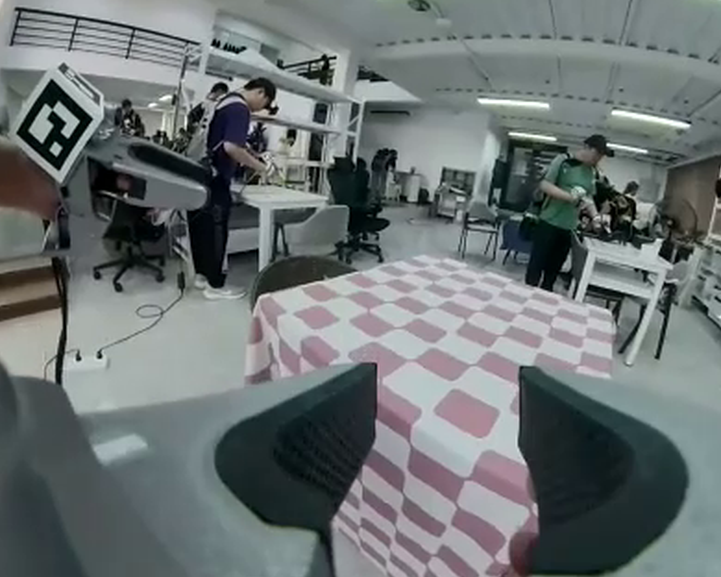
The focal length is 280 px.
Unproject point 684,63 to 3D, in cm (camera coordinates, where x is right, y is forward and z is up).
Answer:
(304.9, 89.7, 211.7)

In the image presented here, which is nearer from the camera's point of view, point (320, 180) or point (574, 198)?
point (574, 198)

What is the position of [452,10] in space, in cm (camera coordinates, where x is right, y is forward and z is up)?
(73.3, 185.1, 281.2)

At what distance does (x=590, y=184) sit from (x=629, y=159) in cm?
353.3

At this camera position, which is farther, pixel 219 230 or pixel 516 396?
pixel 219 230

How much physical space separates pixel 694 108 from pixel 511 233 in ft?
11.435

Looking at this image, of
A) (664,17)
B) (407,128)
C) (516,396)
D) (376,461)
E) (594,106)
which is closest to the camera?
(516,396)

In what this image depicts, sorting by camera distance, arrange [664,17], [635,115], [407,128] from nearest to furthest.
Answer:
1. [664,17]
2. [635,115]
3. [407,128]

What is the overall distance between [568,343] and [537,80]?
4398mm

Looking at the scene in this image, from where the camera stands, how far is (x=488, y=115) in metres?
3.780

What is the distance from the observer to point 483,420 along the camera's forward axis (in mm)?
359

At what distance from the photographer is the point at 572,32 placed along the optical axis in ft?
4.861

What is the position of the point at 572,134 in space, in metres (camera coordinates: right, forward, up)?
(3.623, 3.406, 2.662)

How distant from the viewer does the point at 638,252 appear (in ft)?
4.524

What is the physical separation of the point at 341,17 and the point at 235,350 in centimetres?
362.0

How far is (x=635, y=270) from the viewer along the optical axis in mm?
1575

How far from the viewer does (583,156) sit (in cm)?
150.6

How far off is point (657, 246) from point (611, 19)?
217.9 centimetres

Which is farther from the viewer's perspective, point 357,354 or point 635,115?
point 635,115

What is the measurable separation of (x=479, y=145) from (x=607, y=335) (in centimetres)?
461.2

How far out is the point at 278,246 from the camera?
2.063 m

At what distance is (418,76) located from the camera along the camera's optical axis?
12.416ft

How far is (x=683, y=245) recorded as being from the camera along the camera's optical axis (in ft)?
8.267
